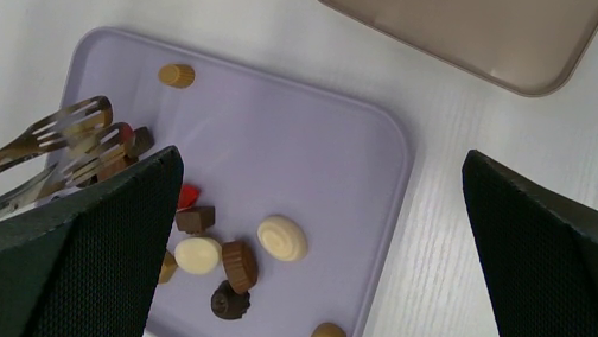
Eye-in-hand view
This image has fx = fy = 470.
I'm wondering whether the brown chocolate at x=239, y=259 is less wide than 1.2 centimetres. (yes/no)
No
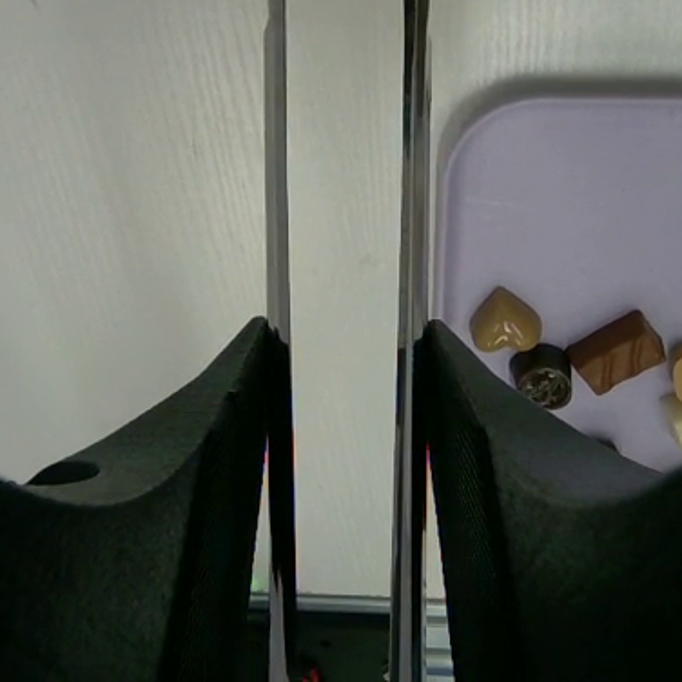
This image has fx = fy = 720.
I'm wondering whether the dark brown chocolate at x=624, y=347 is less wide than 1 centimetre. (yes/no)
No
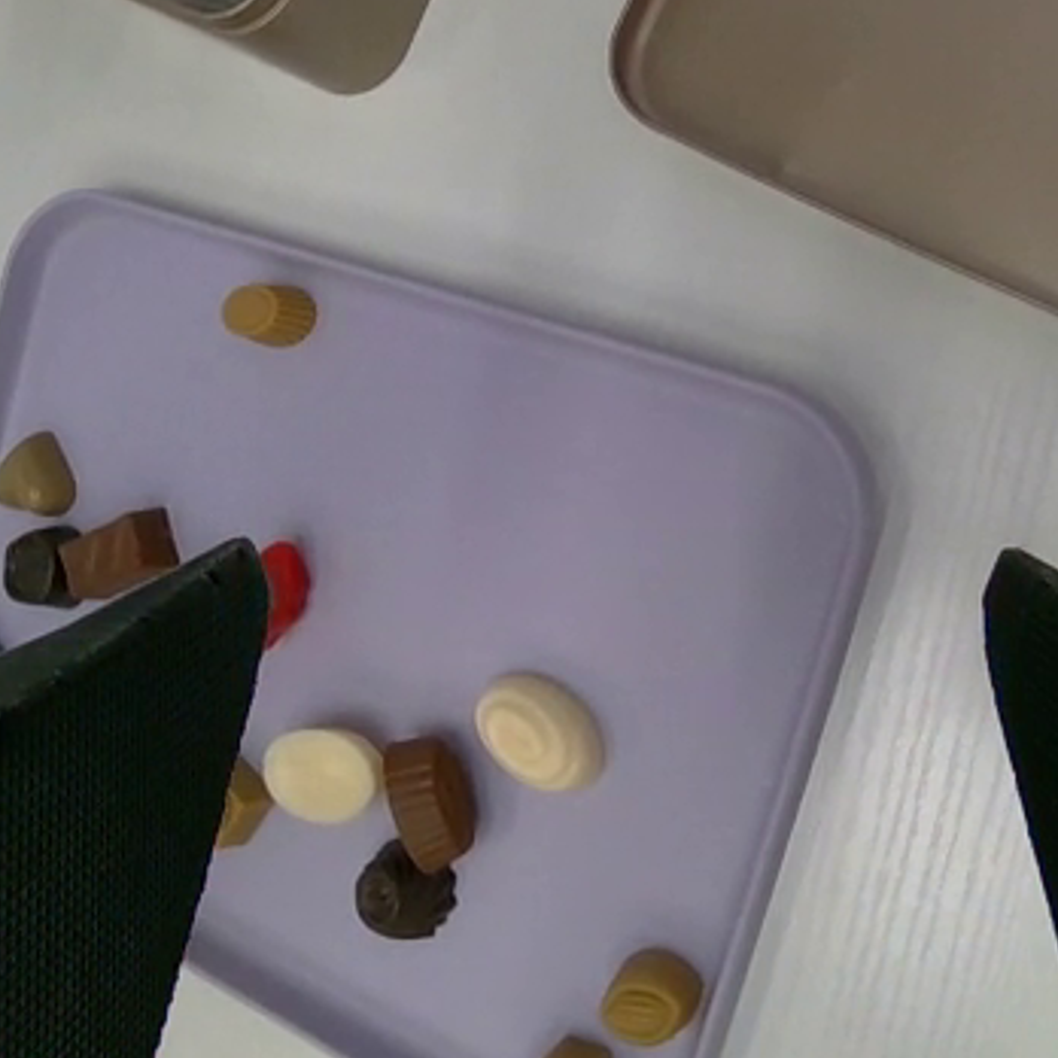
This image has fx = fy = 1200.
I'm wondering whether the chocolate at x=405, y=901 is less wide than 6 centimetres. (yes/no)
Yes
